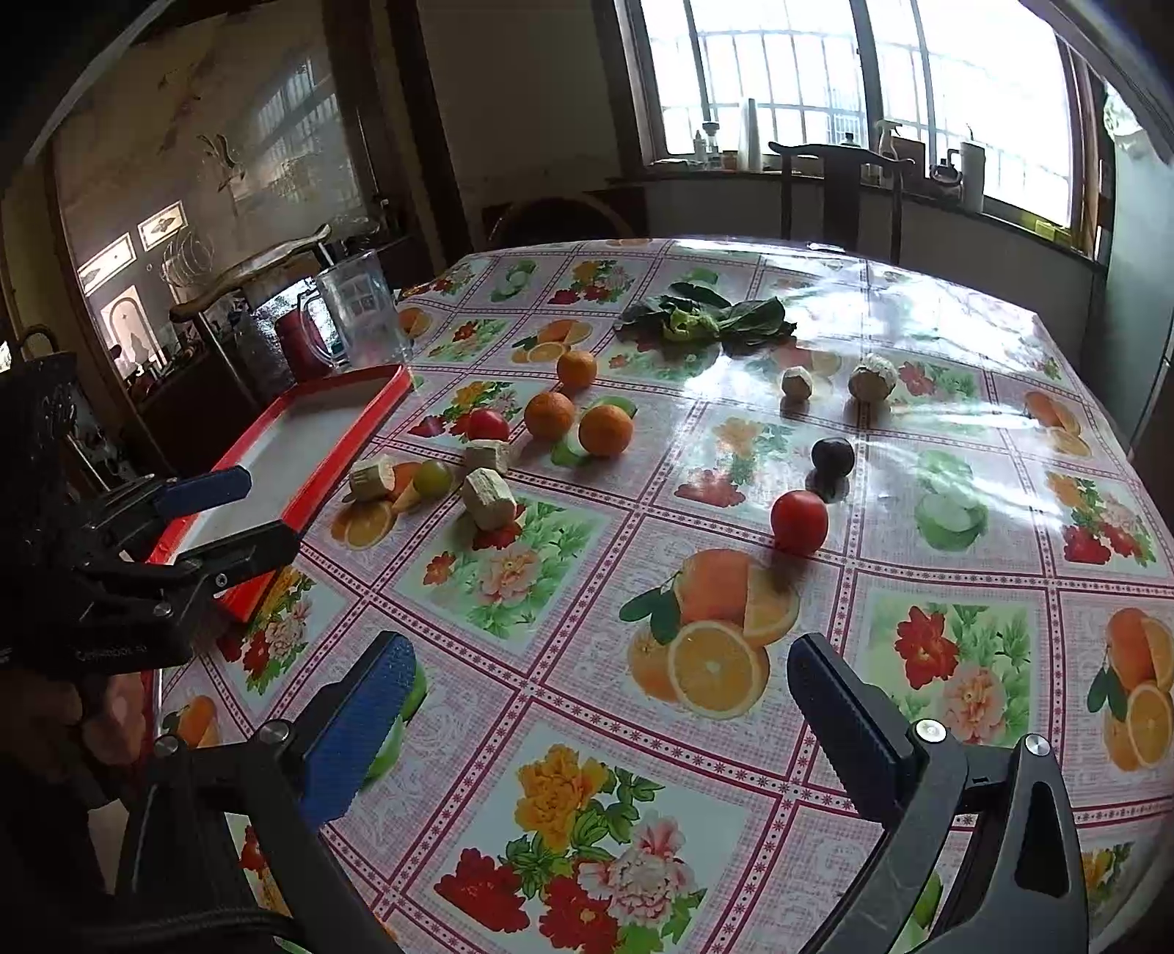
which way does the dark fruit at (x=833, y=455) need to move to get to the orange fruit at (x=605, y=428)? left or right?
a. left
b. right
a
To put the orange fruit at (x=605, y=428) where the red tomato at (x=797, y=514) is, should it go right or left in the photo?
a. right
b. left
a
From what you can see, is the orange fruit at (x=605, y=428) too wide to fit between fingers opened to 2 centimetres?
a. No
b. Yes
b
